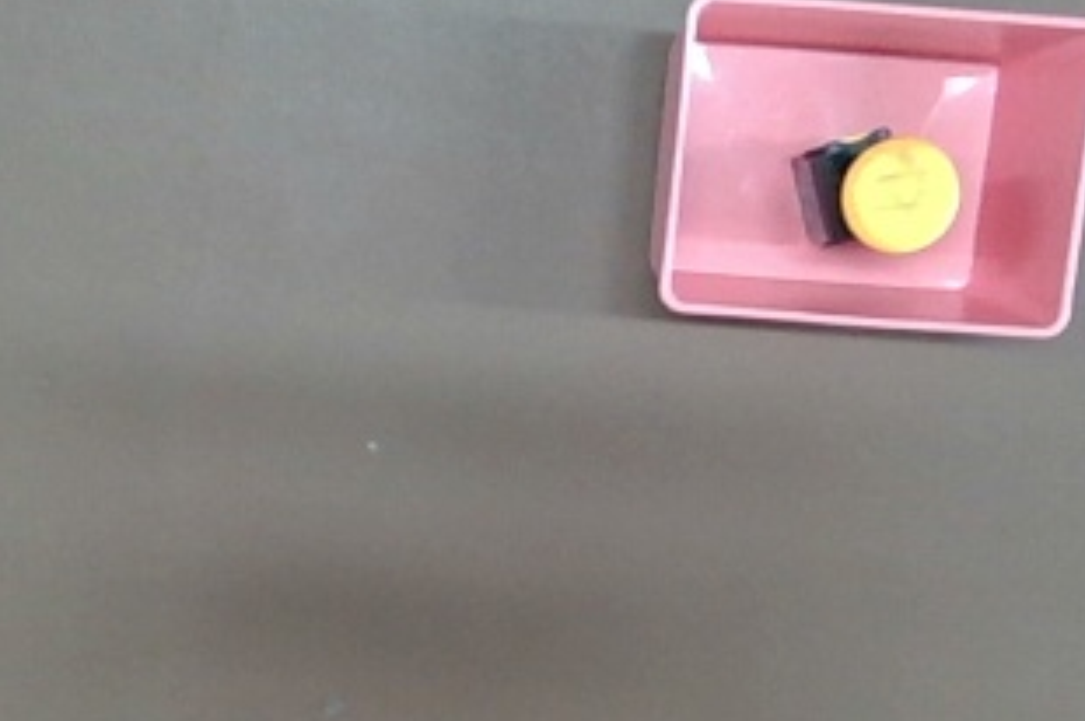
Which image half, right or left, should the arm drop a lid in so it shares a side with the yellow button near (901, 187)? right
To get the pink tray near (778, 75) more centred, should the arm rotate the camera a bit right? yes
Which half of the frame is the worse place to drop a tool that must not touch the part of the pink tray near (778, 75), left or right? right
